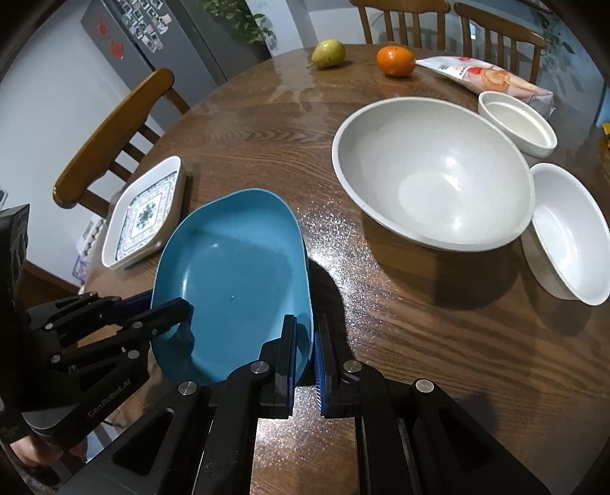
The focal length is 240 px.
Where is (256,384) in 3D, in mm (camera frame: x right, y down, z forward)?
(-16, 42, 70)

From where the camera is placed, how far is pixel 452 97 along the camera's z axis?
21.4 centimetres

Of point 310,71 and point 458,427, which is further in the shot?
point 310,71

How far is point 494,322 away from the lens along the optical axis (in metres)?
0.12

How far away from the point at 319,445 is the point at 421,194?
0.649 feet

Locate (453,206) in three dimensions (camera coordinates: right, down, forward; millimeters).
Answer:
(118, -43, 154)

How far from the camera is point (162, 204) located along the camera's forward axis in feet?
0.83

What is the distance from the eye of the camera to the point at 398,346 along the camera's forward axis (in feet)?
0.44

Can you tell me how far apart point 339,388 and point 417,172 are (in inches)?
6.88

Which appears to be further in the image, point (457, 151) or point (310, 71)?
point (310, 71)

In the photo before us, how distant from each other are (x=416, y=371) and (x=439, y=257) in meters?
0.08

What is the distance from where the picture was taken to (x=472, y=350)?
0.382 ft

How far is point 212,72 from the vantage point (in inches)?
31.80

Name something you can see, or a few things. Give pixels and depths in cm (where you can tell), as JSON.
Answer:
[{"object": "large grey bowl", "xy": [431, 171], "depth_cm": 16.6}, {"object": "small white dish", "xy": [517, 124]}, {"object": "white bowl", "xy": [568, 232]}]

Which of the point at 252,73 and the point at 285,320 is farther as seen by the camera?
the point at 252,73

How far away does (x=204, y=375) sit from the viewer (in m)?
0.13

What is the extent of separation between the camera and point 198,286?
0.541 ft

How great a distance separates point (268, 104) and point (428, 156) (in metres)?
0.26
